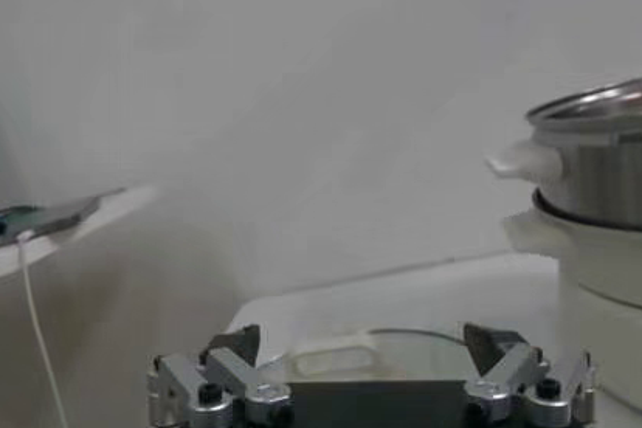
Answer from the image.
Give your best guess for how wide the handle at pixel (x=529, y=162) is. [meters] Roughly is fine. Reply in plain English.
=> Around 0.05 meters across.
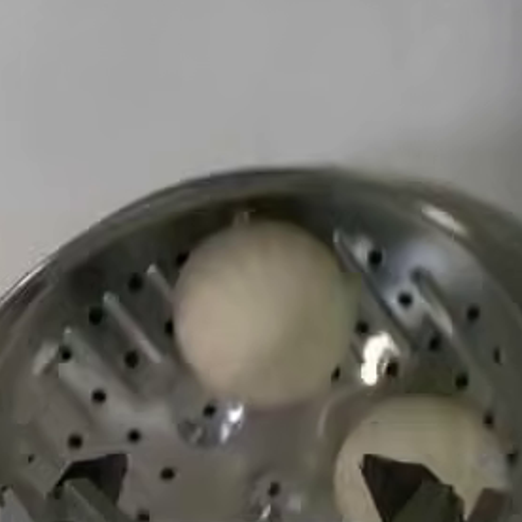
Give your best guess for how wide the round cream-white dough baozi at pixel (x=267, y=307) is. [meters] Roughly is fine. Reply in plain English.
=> Around 0.07 meters across.
